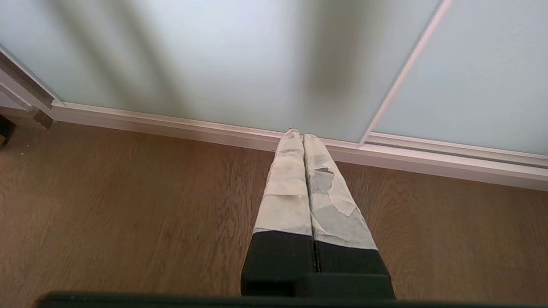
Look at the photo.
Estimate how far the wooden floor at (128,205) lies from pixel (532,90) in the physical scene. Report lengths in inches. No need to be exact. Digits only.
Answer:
35
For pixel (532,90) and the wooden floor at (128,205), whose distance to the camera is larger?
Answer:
wooden floor at (128,205)
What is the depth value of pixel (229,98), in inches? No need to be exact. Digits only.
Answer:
24
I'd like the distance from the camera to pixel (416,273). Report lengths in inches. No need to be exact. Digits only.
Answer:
26
